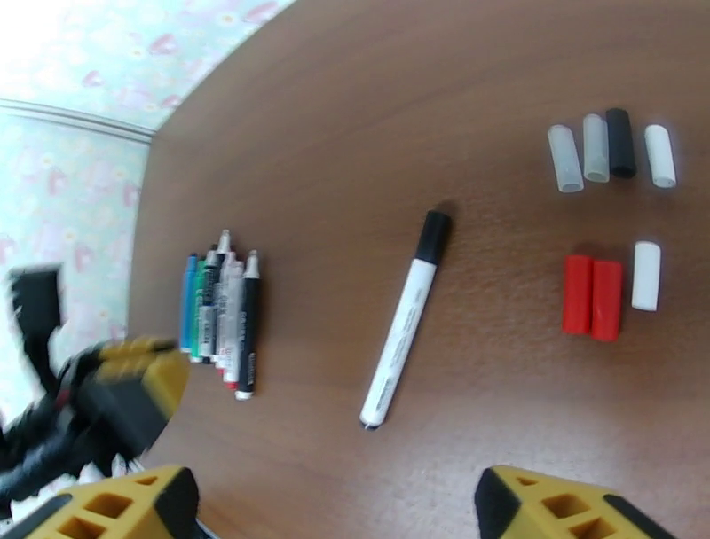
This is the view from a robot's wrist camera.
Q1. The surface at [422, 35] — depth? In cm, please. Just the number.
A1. 23.9

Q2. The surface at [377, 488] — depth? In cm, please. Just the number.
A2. 23.9

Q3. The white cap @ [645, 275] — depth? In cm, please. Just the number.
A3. 13.2

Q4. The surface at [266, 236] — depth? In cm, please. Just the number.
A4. 34.5

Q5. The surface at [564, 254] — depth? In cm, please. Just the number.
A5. 17.3

